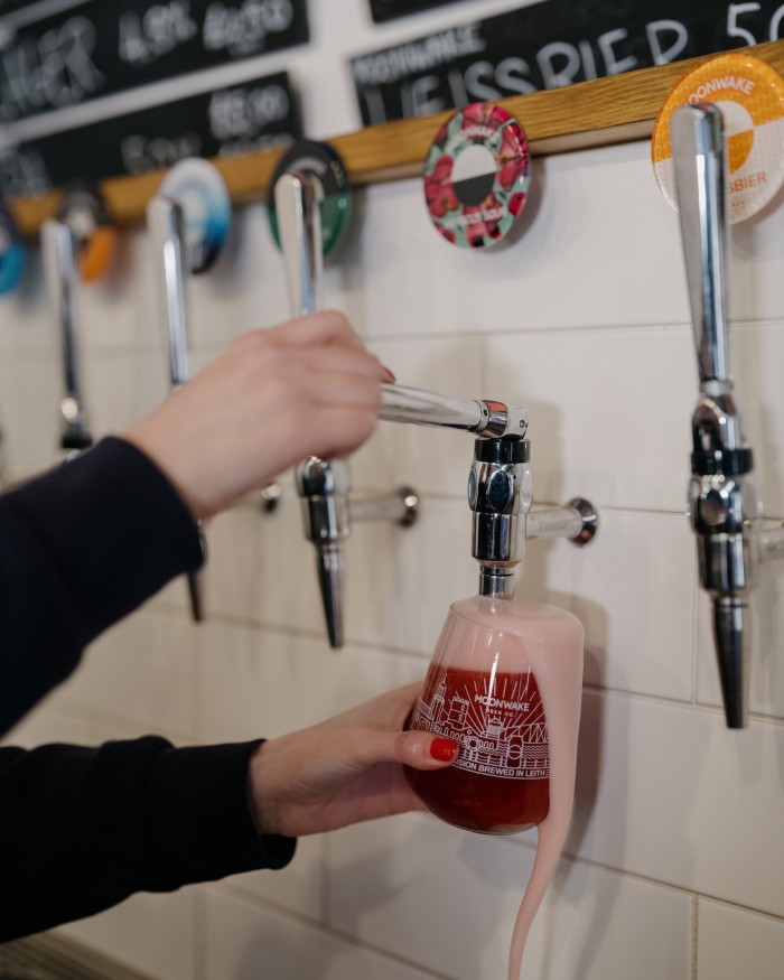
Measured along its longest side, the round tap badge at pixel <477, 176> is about 9.3 cm.
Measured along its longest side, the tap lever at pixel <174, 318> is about 30.2 cm.
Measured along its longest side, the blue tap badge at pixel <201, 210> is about 8.4 cm.
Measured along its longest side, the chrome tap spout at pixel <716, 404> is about 32.3 cm.
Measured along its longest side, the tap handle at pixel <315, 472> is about 30.0 cm.
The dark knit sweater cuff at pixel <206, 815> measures 9.0 cm across.
